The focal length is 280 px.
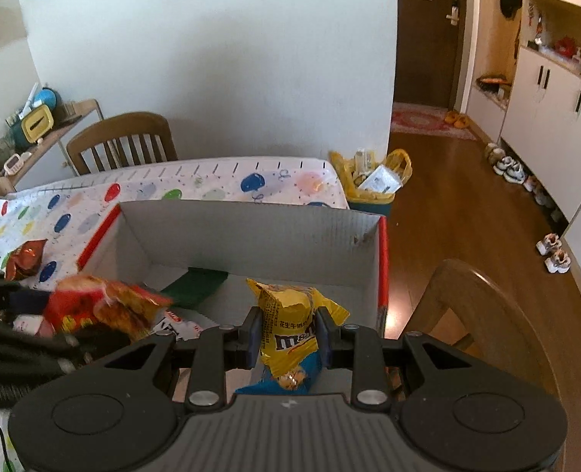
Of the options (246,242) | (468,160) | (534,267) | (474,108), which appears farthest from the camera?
(474,108)

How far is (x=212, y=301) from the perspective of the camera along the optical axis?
30.2cm

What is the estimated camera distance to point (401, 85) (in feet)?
7.362

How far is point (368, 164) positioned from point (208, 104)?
2.348 ft

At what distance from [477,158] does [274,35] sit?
5.789 feet

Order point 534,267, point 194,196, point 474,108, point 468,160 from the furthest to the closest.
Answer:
1. point 474,108
2. point 468,160
3. point 534,267
4. point 194,196

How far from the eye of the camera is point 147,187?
0.471 metres

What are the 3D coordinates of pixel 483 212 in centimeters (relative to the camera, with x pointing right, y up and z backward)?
(113.5, 14.8, -140.5)

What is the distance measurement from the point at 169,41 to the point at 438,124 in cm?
222.4

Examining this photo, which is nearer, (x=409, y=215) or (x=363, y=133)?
(x=363, y=133)

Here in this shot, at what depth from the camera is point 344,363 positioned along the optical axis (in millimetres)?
92

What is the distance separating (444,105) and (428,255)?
1.978 meters

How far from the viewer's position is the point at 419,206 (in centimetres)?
146.8

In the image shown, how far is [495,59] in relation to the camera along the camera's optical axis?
5.602 ft

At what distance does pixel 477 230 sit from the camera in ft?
4.315

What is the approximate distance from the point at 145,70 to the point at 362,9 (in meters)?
0.866

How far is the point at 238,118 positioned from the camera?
1.098 metres

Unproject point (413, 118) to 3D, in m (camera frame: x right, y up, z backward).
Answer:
(1.096, 1.059, -2.236)

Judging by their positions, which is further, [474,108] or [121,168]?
[474,108]

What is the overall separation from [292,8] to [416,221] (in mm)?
1150

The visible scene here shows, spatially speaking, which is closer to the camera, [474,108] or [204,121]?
[204,121]

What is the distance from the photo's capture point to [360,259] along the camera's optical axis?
0.267m

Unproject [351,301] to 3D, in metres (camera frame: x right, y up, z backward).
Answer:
(0.064, -0.068, -0.289)
